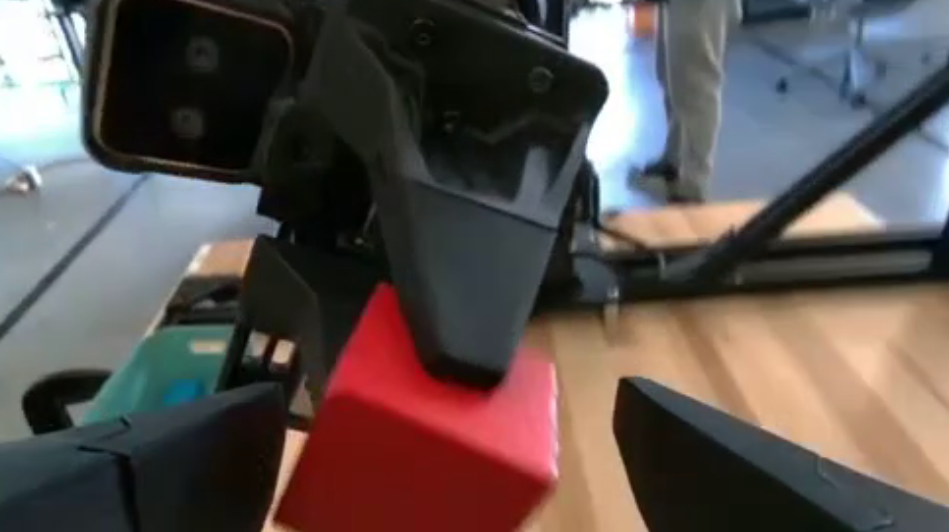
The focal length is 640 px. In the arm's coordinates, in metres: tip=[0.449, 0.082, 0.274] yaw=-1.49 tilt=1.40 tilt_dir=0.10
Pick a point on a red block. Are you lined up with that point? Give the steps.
Red block: at (425, 478)
Going straight down, the gripper lands at: (448, 410)
Error right in the image ≈ -0.004 m
Error up in the image ≈ -0.027 m
Image right, in the arm's axes = (cos(yaw), sin(yaw)) = (cos(-1.49), sin(-1.49)) = (0.081, -0.997)
Image up, in the arm's axes = (-sin(yaw), cos(yaw)) = (0.997, 0.081)
Move = error right × image right + error up × image up = -0.004 × (0.081, -0.997) + (-0.027) × (0.997, 0.081) = (-0.027, 0.002) m
Goal = tip + move = (0.449, 0.082) + (-0.027, 0.002) = (0.422, 0.084) m
Distance to move = √((-0.027)² + 0.002²) = 0.027 m
Lined up (within 0.02 m)? 0.027 ≥ 0.02, so no
